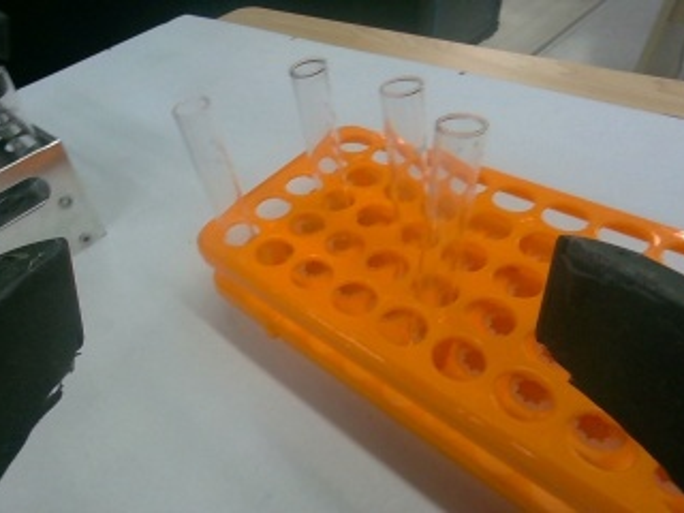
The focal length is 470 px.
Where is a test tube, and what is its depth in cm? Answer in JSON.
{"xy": [308, 71], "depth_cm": 18.3}
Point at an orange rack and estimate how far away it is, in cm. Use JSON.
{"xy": [454, 368], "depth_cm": 16.0}
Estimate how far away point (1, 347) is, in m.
0.06
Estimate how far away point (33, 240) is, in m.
0.28
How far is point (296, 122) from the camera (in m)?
0.38
